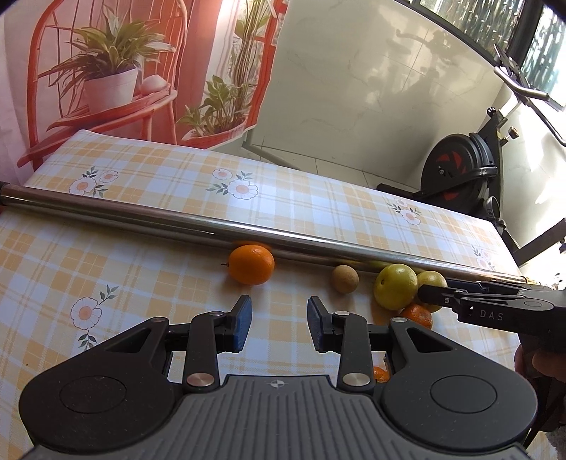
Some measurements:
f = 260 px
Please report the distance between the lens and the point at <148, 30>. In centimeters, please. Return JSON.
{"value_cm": 39.5}
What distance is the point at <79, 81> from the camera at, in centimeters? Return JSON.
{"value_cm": 33.7}
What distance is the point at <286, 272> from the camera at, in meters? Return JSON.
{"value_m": 0.259}
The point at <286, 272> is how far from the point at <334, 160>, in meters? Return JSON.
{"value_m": 1.271}
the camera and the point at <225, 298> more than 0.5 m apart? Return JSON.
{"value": false}
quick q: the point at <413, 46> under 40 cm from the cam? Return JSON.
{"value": false}
